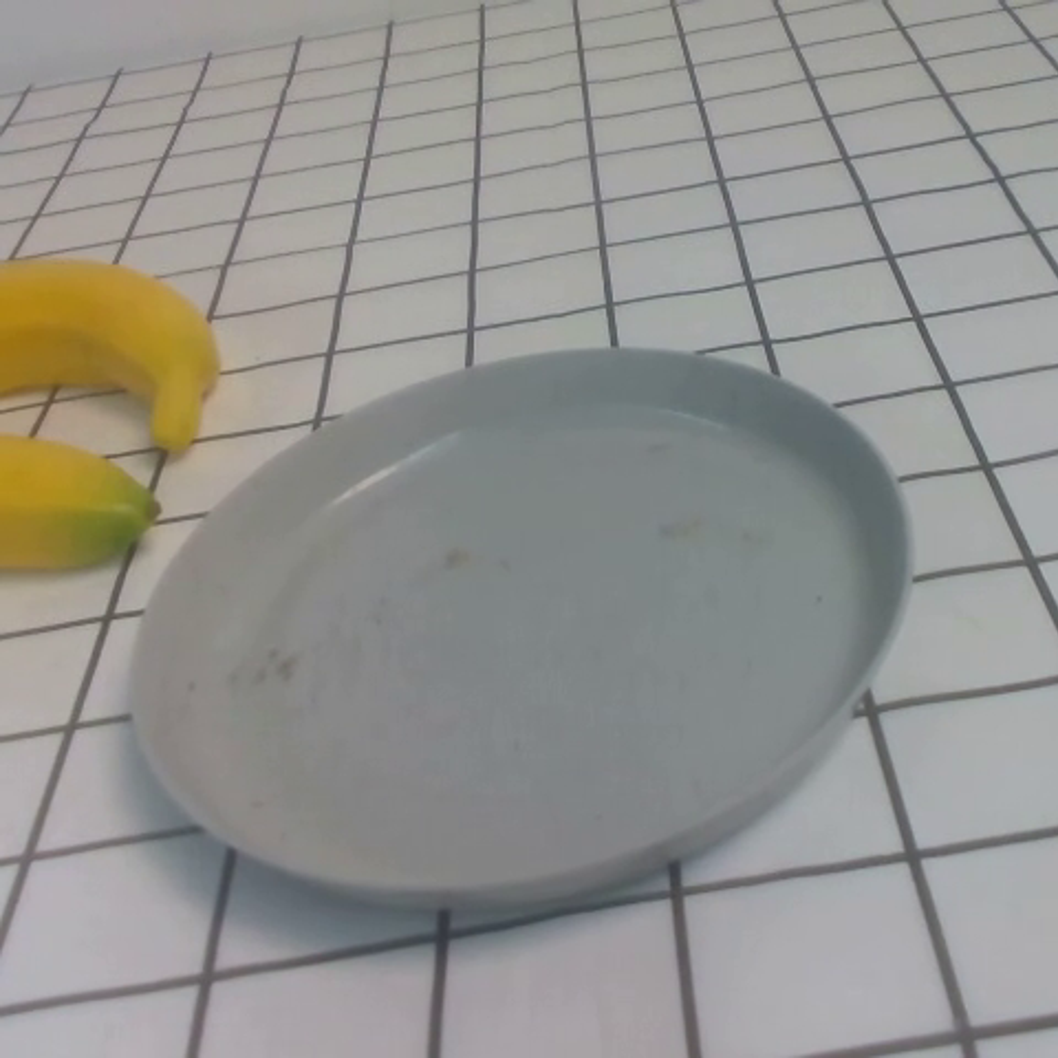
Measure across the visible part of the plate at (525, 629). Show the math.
True span: about 18.6 cm
Edges: (146, 753), (902, 511)
Span in pixels = sqrt((902 - 146)^2 + (753 - 511)^2) = 794 px
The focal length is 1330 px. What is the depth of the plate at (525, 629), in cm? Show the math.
Depth = focal length * true span / span in pixels = 1330 * 18.6 / 794 = 31.2 cm
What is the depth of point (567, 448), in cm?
39.3
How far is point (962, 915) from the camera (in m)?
0.261
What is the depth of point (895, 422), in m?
0.384
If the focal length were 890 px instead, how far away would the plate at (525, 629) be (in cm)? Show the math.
Depth = focal length * true span / span in pixels = 890 * 18.6 / 794 = 20.8 cm
